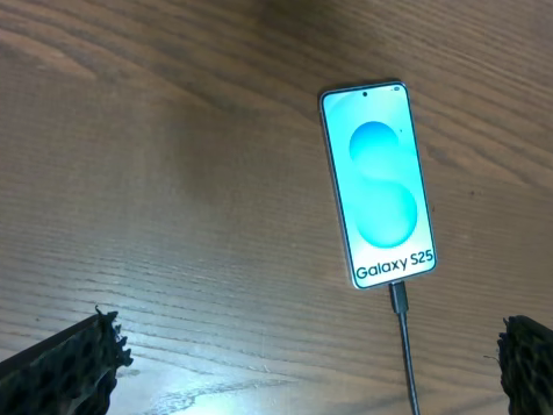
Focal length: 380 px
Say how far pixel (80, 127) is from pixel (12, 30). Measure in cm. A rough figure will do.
7cm
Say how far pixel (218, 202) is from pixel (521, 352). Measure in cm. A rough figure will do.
20cm
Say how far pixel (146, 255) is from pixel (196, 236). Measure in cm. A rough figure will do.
3cm
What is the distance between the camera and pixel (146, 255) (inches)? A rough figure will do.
10in
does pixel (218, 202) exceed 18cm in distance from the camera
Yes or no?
yes
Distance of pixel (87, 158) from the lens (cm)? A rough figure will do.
25cm
